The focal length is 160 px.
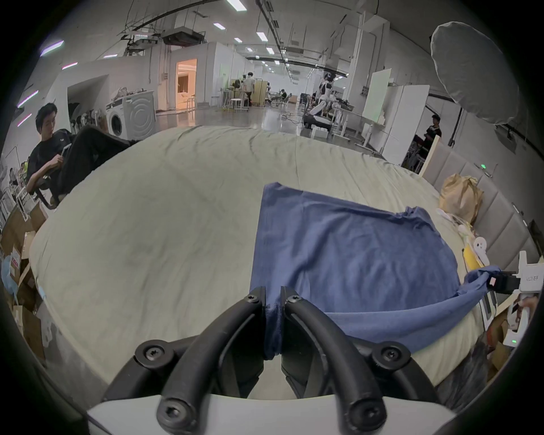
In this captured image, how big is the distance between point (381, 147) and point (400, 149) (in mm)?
852

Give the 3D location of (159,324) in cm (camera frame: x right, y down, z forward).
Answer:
(-15.2, 14.3, 15.0)

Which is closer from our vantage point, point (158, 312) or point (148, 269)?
point (158, 312)

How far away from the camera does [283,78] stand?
196.39 inches

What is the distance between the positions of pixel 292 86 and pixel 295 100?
2.059 feet

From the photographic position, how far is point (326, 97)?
2886 millimetres

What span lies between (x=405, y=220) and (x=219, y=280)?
51.5cm

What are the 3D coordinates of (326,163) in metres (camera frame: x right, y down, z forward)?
(0.222, -0.224, 0.613)

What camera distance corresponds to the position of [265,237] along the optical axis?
28.4cm

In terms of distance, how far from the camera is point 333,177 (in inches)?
20.63

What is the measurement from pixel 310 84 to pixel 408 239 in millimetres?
7018

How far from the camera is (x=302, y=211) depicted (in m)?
0.349

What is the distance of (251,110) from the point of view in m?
4.720

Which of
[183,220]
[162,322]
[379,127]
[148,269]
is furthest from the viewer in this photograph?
[379,127]

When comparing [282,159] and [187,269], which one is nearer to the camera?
[187,269]

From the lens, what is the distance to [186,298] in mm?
189

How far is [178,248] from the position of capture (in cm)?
24.6

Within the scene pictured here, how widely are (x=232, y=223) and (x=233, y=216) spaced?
1.9 cm

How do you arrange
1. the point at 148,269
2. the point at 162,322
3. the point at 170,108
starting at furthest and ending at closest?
the point at 170,108 > the point at 148,269 > the point at 162,322

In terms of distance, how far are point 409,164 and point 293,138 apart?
361.6cm

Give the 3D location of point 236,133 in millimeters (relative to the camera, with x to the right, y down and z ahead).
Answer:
(-191, -456, 779)

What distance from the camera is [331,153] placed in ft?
2.427

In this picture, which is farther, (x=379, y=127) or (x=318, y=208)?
(x=379, y=127)
